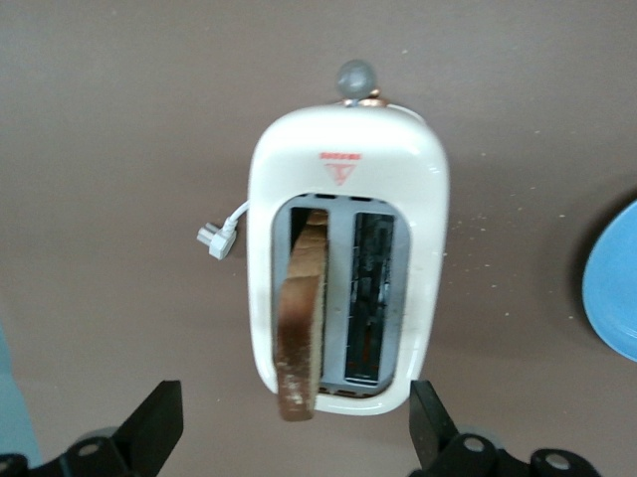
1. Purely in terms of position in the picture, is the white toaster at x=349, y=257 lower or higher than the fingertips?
higher
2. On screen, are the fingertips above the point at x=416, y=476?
yes
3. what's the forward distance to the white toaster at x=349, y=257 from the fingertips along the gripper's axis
94 mm
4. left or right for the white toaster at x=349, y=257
right
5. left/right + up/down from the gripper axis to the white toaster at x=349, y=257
29 mm to the right; 44 mm up
